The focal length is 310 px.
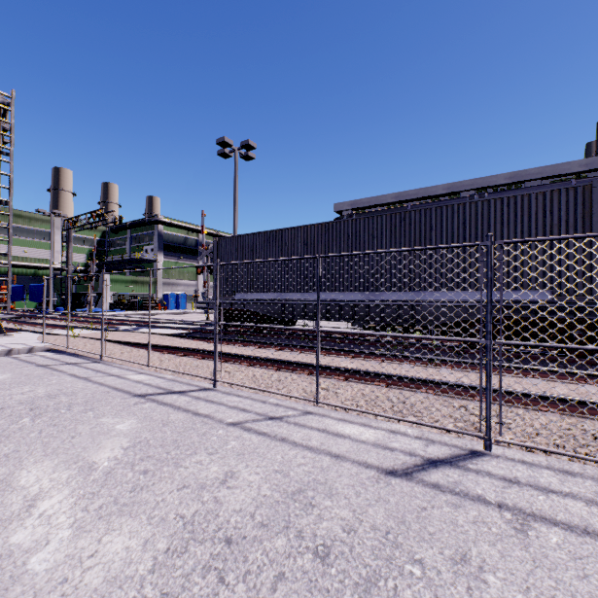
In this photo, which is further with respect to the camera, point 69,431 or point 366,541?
point 69,431

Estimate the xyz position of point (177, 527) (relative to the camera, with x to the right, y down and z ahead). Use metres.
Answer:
(-0.89, 1.66, 2.28)

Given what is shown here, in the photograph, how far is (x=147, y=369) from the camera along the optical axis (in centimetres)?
679

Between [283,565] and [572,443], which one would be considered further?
[572,443]

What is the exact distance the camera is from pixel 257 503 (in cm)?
239

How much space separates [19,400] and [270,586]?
5140 millimetres

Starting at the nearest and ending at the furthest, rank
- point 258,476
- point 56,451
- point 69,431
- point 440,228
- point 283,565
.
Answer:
1. point 283,565
2. point 258,476
3. point 56,451
4. point 69,431
5. point 440,228

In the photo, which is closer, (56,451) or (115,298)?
(56,451)

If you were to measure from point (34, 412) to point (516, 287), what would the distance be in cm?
972

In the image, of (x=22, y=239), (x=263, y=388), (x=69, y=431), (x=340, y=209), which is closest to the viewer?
(x=69, y=431)

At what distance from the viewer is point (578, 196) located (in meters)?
6.93

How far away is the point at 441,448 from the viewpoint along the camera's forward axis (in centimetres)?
330

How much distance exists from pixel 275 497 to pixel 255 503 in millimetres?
167

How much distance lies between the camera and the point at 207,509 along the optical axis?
7.84 ft

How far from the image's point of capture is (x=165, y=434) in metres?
3.62

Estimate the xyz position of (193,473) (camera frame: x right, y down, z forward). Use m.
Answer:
(-0.95, 1.56, 2.81)

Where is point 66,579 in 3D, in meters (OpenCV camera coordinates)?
(-1.52, 1.83, 2.05)

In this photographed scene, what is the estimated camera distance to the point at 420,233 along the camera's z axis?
8.80 meters

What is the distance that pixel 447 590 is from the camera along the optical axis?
167 cm

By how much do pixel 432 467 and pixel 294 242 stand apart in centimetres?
918

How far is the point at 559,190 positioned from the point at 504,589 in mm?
8398

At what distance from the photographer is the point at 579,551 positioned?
1932mm

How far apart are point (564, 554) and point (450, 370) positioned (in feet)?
14.9
